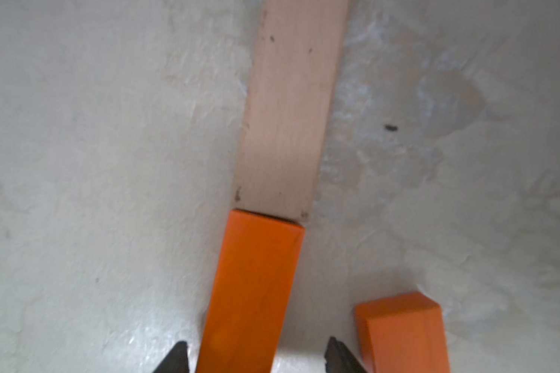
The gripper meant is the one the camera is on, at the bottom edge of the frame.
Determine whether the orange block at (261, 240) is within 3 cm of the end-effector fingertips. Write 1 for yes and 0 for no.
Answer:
0
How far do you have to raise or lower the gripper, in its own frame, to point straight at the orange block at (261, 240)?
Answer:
up 4.0 cm
